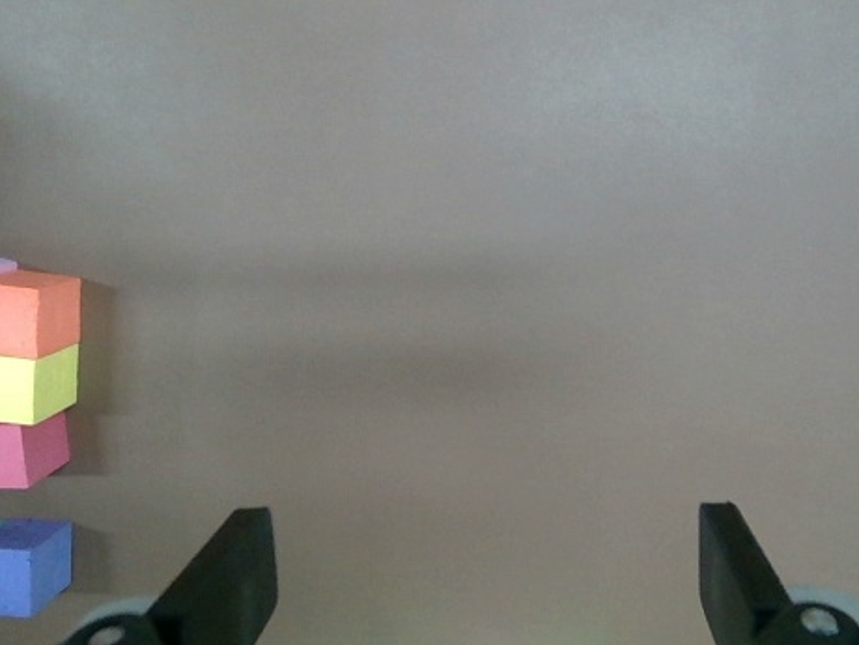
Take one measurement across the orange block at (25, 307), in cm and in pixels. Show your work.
Actual size ≈ 7.6 cm
Endpoints: (25, 272), (25, 358)
Size in pixels = 358 - 272 = 86 px
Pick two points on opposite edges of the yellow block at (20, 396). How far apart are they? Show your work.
Actual size ≈ 5.8 cm
Endpoints: (18, 358), (22, 423)
Size in pixels = √((22 - 18)² + (423 - 358)²) = 65 px
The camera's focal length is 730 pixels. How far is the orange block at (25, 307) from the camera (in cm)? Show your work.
Distance from the camera = focal length × actual size / size in pixels = 730 × 7.6 / 86 = 64.5 cm
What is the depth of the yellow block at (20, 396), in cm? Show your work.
Distance from the camera = focal length × actual size / size in pixels = 730 × 5.8 / 65 = 65.1 cm
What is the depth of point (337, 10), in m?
0.627
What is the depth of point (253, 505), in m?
0.696
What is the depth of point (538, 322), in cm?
66.5
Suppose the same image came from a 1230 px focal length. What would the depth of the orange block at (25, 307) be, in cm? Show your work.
Distance from the camera = focal length × actual size / size in pixels = 1230 × 7.6 / 86 = 108.7 cm
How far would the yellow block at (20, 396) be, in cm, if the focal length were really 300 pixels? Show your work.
Distance from the camera = focal length × actual size / size in pixels = 300 × 5.8 / 65 = 26.8 cm
